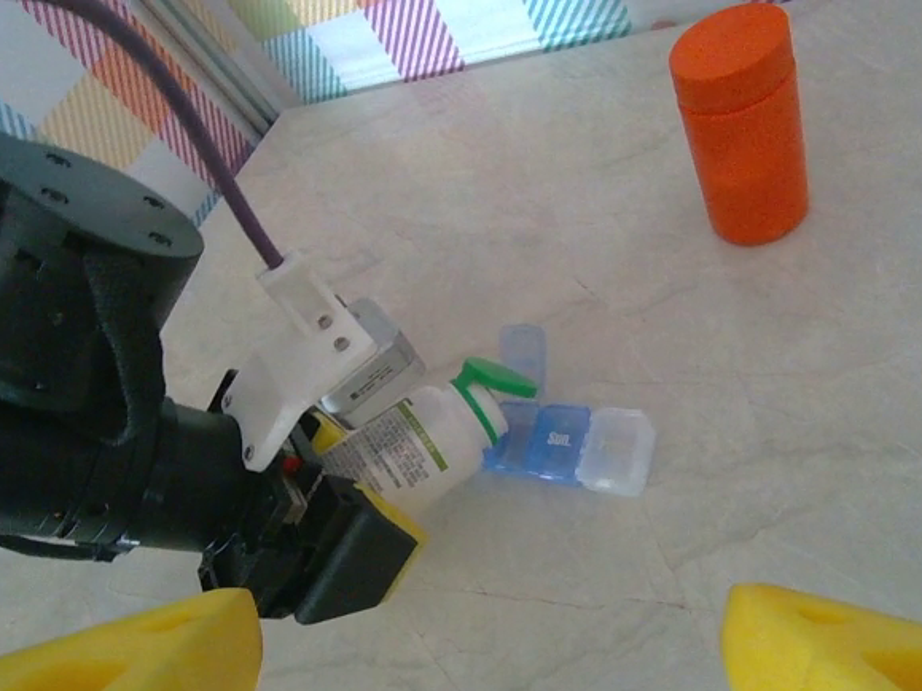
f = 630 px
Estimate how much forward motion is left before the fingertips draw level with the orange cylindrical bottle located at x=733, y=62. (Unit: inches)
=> 9.2 inches
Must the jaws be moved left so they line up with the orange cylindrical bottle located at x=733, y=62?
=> no
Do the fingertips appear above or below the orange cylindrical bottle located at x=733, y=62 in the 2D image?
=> below
